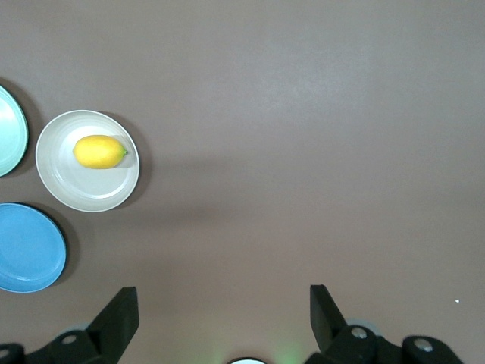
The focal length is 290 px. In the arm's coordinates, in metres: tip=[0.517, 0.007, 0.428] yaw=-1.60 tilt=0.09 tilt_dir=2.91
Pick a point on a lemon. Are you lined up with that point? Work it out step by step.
Lemon: pixel (100, 152)
Where the gripper would land: (240, 168)
Offset right in the picture ≈ -0.245 m
Offset up in the picture ≈ 0.043 m
Picture right, in the arm's axes = (cos(yaw), sin(yaw)) = (cos(-1.60), sin(-1.60)) = (-0.029, -1.000)
Picture up, in the arm's axes = (-sin(yaw), cos(yaw)) = (1.000, -0.029)
Move = offset right × picture right + offset up × picture up = -0.245 × (-0.029, -1.000) + 0.043 × (1.000, -0.029) = (0.050, 0.244) m
Target = tip + move = (0.517, 0.007) + (0.050, 0.244) = (0.567, 0.251) m
Distance to move = √(0.050² + 0.244²) = 0.249 m
Lined up (within 0.02 m)? 0.249 ≥ 0.02, so no
